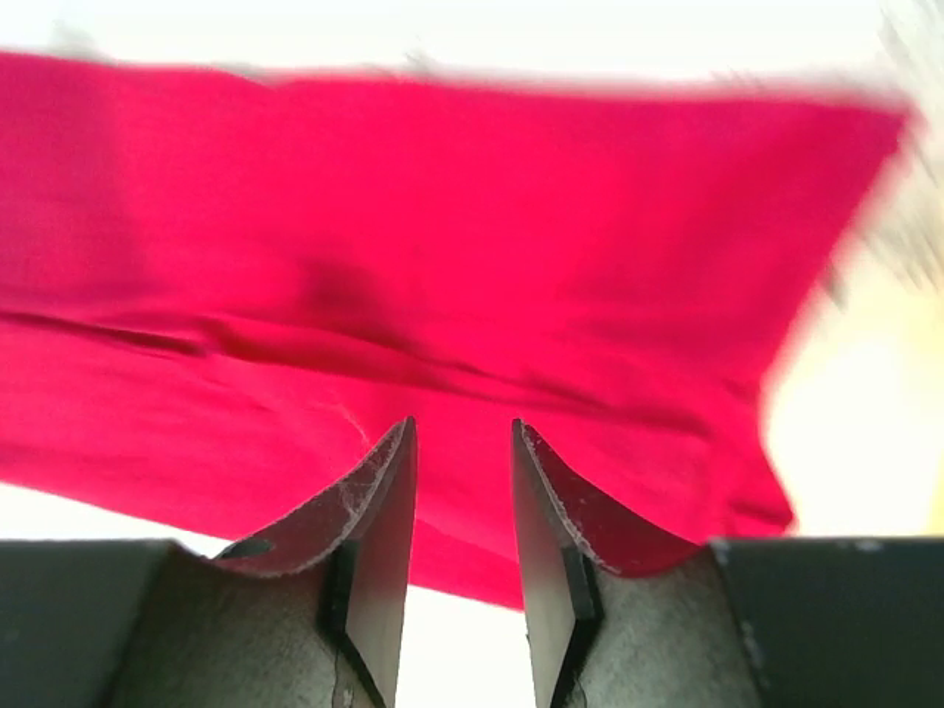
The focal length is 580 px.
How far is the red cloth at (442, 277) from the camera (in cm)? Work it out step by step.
True size ≈ 20.6 cm
Edge pixels: (428, 585), (452, 85)
Apparent size = √((452 - 428)² + (585 - 85)²) = 501 px
Depth = focal length · true size / apparent size = 580 · 20.6 / 501 = 23.8 cm
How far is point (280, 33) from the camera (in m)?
0.222
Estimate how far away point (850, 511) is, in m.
0.216
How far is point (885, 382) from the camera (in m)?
0.202
